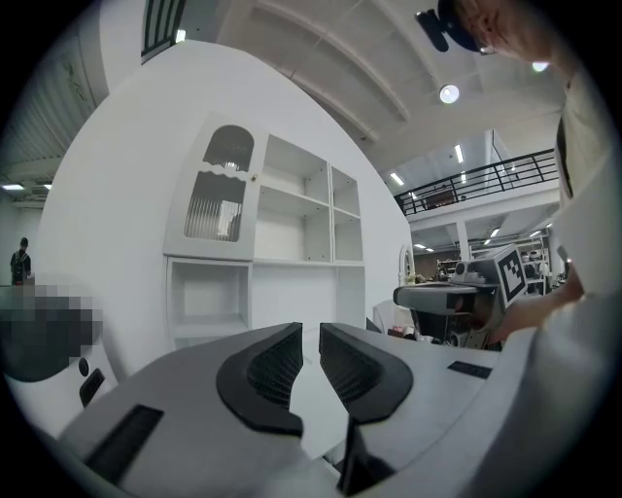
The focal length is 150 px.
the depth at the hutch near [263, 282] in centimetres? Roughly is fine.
Roughly 77 cm from the viewpoint.
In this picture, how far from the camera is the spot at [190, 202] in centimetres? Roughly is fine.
40 cm, roughly.
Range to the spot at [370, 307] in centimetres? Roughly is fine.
Somewhere near 134 cm.
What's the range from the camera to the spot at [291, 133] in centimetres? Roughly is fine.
The spot at [291, 133] sits about 100 cm away.
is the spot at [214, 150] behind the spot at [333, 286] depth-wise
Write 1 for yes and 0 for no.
0
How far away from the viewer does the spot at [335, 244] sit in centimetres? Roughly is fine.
Depth: 113 cm.
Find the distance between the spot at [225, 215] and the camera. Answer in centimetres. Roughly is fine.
47 cm.
